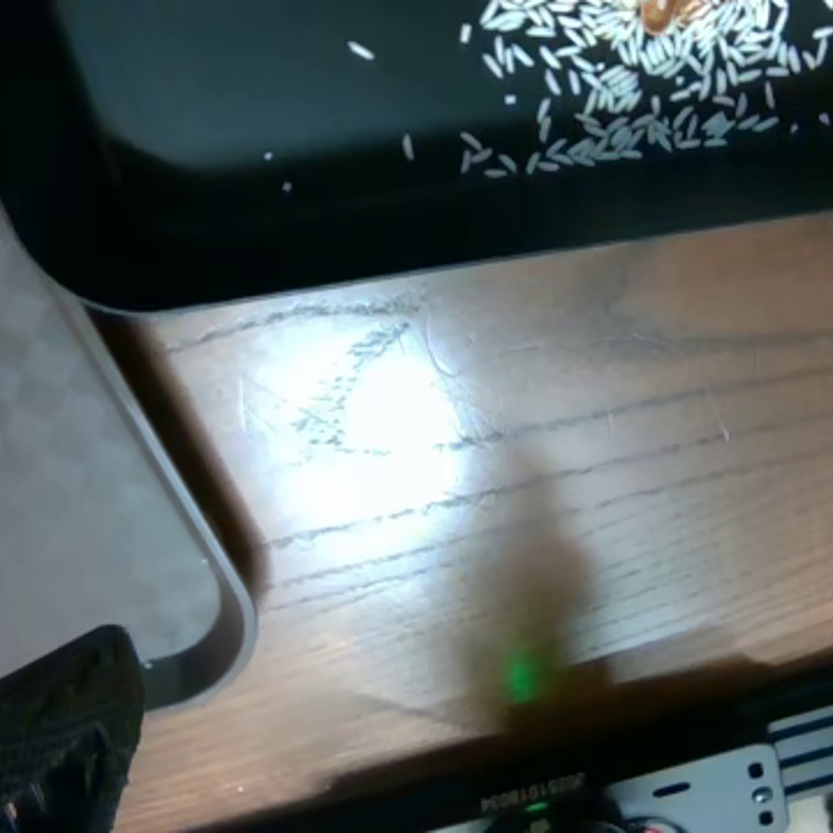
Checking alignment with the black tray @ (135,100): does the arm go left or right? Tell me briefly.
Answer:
To line up with the black tray @ (135,100), the gripper must shift left.
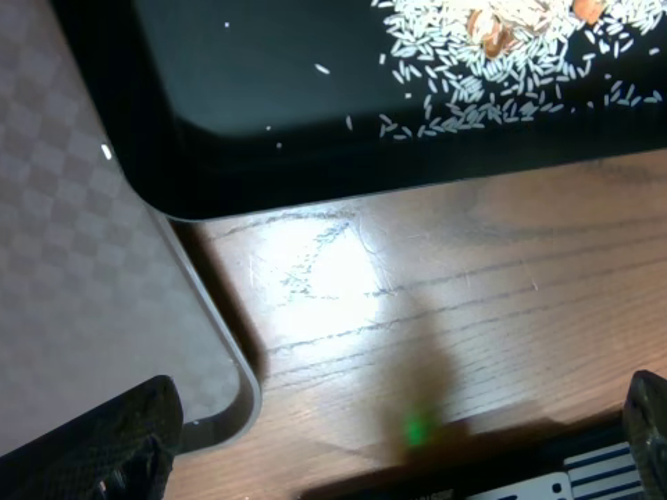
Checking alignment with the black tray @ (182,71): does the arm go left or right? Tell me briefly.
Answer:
To line up with the black tray @ (182,71), the gripper must shift left.
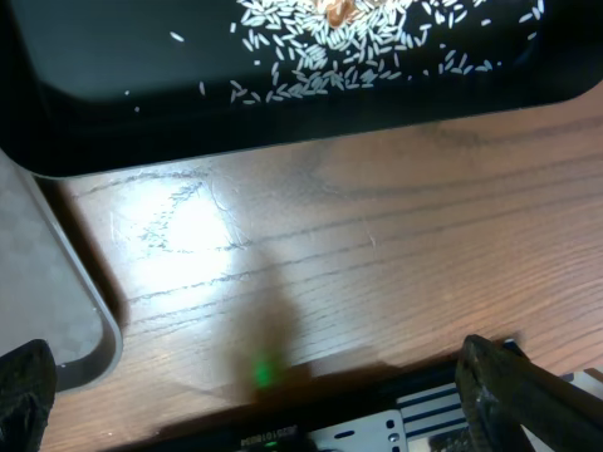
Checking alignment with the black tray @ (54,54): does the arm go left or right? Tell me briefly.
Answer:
To line up with the black tray @ (54,54), the gripper must shift left.
